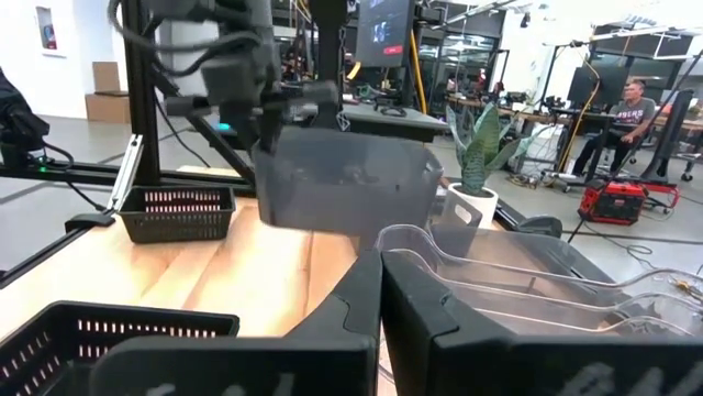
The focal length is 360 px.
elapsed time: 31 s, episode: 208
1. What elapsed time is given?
The elapsed time given is 31 s.
2. What's the z-distance of point [665, 237] from the camera? No need to be exact.
2.9 m.
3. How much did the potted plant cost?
Can't tell from the photo.
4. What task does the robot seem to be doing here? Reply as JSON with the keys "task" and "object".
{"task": "handling or moving bins", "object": "translucent plastic bin"}
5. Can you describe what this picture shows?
A robot workspace in a lab, with a wooden tabletop holding black baskets, clear plastic bins and a potted plant, while a person sits in the background.
6. need distance point [665, 237] to the monitor at [383, 25]
No need to be exact.
3.1 m.
